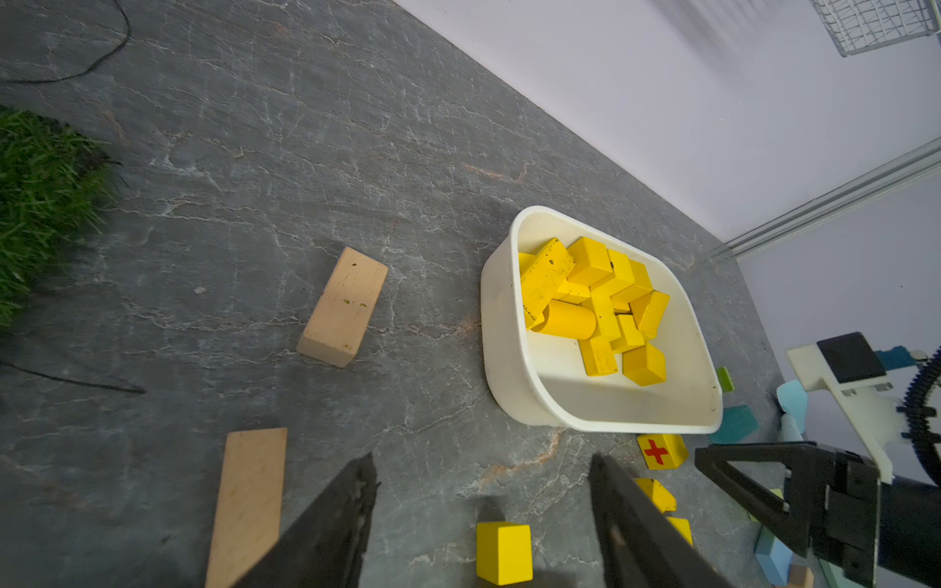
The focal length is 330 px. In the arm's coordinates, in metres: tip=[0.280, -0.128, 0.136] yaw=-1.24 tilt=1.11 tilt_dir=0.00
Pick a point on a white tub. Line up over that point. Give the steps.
White tub: at (524, 382)
Going straight down, the gripper lands at: (351, 489)
Offset right in the image: about 0.078 m
Offset up in the image: about 0.055 m
Image right, in the arm's axes = (cos(yaw), sin(yaw)) = (cos(-1.24), sin(-1.24)) = (0.325, -0.946)
Image up, in the arm's axes = (-sin(yaw), cos(yaw)) = (0.946, 0.325)
Move = offset right * image right + offset up * image up = 0.078 * (0.325, -0.946) + 0.055 * (0.946, 0.325) = (0.077, -0.056) m
Goal = tip + move = (0.280, -0.128) + (0.077, -0.056) = (0.357, -0.184) m
Distance to move = sqrt(0.077^2 + (-0.056)^2) = 0.095 m
Already lined up (within 0.02 m)? 0.095 >= 0.02, so no
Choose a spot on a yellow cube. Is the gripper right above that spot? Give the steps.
Yellow cube: at (589, 252)
Going straight down, the gripper lands at: (351, 489)
Offset right in the image: about 0.156 m
Offset up in the image: about 0.174 m
Image right, in the arm's axes = (cos(yaw), sin(yaw)) = (cos(-1.24), sin(-1.24)) = (0.325, -0.946)
Image up, in the arm's axes = (-sin(yaw), cos(yaw)) = (0.946, 0.325)
Move = offset right * image right + offset up * image up = 0.156 * (0.325, -0.946) + 0.174 * (0.946, 0.325) = (0.215, -0.091) m
Goal = tip + move = (0.280, -0.128) + (0.215, -0.091) = (0.495, -0.219) m
Distance to move = sqrt(0.215^2 + (-0.091)^2) = 0.233 m
Lined up (within 0.02 m)? 0.233 >= 0.02, so no
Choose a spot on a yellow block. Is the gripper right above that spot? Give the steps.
Yellow block: at (505, 542)
Going straight down, the gripper lands at: (351, 489)
Offset right in the image: about 0.085 m
Offset up in the image: about -0.024 m
Image right, in the arm's axes = (cos(yaw), sin(yaw)) = (cos(-1.24), sin(-1.24)) = (0.325, -0.946)
Image up, in the arm's axes = (-sin(yaw), cos(yaw)) = (0.946, 0.325)
Move = offset right * image right + offset up * image up = 0.085 * (0.325, -0.946) + (-0.024) * (0.946, 0.325) = (0.005, -0.088) m
Goal = tip + move = (0.280, -0.128) + (0.005, -0.088) = (0.285, -0.216) m
Distance to move = sqrt(0.005^2 + (-0.088)^2) = 0.088 m
Lined up (within 0.02 m)? 0.088 >= 0.02, so no
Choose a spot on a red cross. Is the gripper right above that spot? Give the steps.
Red cross: at (655, 452)
Going straight down, the gripper lands at: (351, 489)
Offset right in the image: about 0.272 m
Offset up in the image: about 0.034 m
Image right, in the arm's axes = (cos(yaw), sin(yaw)) = (cos(-1.24), sin(-1.24)) = (0.325, -0.946)
Image up, in the arm's axes = (-sin(yaw), cos(yaw)) = (0.946, 0.325)
Move = offset right * image right + offset up * image up = 0.272 * (0.325, -0.946) + 0.034 * (0.946, 0.325) = (0.121, -0.246) m
Goal = tip + move = (0.280, -0.128) + (0.121, -0.246) = (0.401, -0.374) m
Distance to move = sqrt(0.121^2 + (-0.246)^2) = 0.274 m
Lined up (within 0.02 m)? 0.274 >= 0.02, so no
